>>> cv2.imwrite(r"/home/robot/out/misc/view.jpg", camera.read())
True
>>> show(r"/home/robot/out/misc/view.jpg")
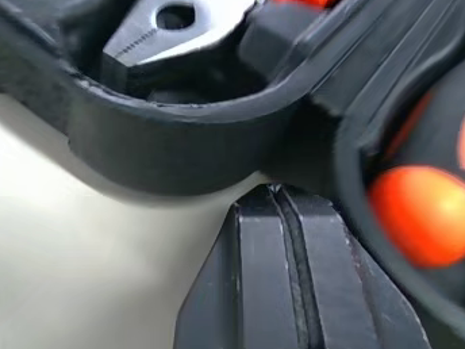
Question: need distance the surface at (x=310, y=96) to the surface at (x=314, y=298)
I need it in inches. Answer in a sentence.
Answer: The distance is about 1.7 inches.

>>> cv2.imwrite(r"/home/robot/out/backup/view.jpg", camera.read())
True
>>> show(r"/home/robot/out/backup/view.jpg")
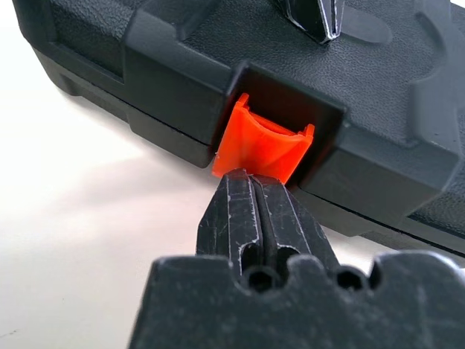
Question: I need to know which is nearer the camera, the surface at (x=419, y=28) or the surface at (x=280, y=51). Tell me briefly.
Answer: The surface at (x=280, y=51), it seems.

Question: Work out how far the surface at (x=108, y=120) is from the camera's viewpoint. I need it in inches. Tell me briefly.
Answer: Close to 5.6 inches.

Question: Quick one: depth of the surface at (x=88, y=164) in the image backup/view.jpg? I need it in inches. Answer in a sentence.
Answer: That's 5.1 inches.

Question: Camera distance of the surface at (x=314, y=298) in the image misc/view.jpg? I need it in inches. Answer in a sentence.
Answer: The camera is 2.5 inches from the surface at (x=314, y=298) in the image misc/view.jpg.

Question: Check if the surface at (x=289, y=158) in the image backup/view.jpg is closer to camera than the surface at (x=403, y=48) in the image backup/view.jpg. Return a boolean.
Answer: True

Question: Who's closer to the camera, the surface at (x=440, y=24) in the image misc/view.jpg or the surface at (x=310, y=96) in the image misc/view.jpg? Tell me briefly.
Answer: Going with the surface at (x=310, y=96) in the image misc/view.jpg.

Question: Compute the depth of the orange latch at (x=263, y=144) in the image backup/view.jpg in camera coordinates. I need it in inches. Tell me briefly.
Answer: Roughly 3.6 inches.

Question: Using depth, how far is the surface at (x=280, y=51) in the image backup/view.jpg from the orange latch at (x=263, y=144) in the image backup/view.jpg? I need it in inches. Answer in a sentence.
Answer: I get 1.3 inches.

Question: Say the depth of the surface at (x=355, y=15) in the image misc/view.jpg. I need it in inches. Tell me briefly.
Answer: 4.3 inches or so.

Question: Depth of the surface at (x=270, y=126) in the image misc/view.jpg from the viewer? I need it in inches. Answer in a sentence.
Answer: It's about 3.6 inches away.

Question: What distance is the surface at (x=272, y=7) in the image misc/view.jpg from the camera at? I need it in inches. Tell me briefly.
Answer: 4.4 inches.

